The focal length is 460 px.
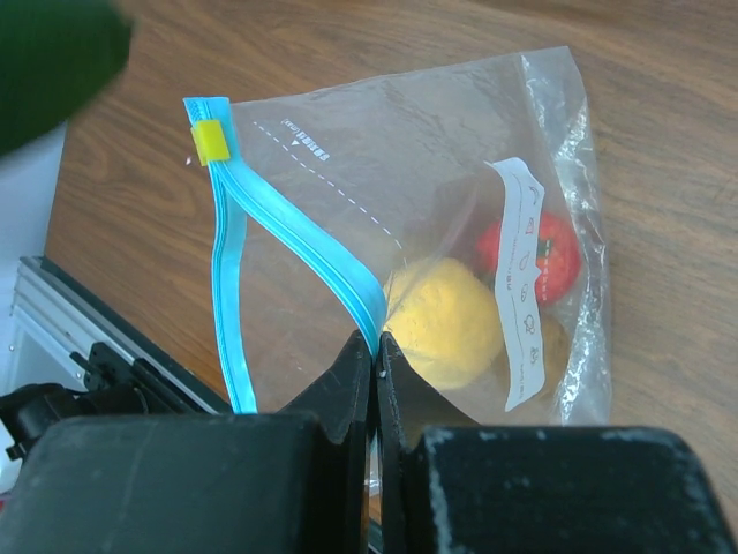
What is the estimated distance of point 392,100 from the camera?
36.8 centimetres

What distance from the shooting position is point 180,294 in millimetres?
504

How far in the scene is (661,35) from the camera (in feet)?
0.928

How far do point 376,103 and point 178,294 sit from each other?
1.000 ft

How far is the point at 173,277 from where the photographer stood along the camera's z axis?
1.663ft

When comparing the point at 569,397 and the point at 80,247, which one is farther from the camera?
the point at 80,247

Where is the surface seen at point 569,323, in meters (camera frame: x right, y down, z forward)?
(0.133, 0.027, 0.315)

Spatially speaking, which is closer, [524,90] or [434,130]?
[524,90]

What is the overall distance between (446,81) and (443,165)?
64 mm

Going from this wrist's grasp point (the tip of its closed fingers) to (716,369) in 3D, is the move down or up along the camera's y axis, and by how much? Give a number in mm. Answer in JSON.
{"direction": "down", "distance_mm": 37}

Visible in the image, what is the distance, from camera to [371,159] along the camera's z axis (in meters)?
0.367

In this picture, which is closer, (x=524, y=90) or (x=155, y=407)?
(x=524, y=90)

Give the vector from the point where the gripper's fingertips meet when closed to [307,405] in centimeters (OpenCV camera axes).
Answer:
(-1.2, 0.5, -6.5)

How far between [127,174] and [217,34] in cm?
19.7

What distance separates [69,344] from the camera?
605 mm

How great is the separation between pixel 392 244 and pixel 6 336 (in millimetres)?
656

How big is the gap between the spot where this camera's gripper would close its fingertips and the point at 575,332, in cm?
21.9

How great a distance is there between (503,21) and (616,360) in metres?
0.254

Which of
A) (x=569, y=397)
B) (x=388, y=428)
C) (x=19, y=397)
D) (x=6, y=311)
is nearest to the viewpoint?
(x=388, y=428)

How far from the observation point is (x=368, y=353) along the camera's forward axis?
0.392 feet

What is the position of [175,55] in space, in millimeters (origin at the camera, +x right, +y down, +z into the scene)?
(-213, -240, 472)

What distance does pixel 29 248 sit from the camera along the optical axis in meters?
0.633

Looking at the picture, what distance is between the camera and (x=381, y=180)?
361 millimetres

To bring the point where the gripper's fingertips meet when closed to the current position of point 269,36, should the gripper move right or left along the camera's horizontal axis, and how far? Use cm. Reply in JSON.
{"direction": "left", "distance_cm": 10.0}

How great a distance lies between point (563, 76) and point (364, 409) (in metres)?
0.310

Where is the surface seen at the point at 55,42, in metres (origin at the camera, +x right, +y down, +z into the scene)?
(-0.077, -0.058, 0.107)

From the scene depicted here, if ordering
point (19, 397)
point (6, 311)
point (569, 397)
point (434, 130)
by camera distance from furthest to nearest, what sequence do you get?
point (6, 311) → point (19, 397) → point (434, 130) → point (569, 397)
